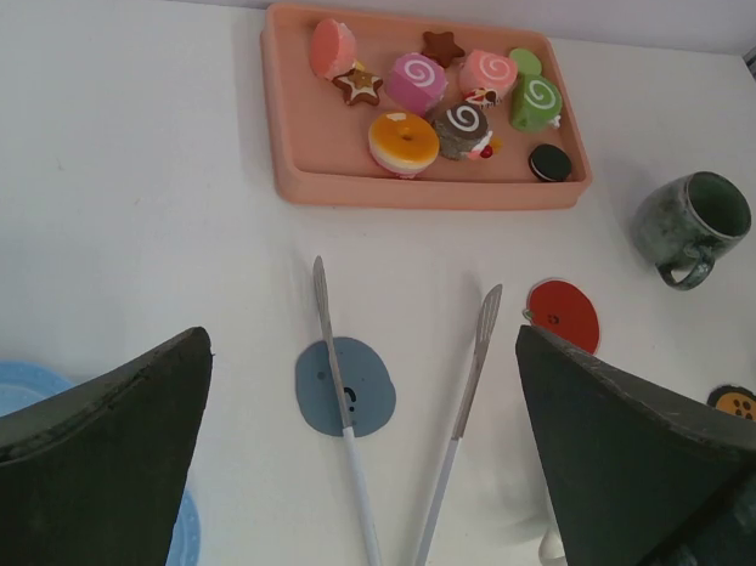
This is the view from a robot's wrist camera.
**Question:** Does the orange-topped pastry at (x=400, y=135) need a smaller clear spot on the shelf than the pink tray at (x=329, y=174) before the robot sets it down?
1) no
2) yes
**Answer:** 2

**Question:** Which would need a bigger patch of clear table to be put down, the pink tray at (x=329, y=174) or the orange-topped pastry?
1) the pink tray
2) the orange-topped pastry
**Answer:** 1

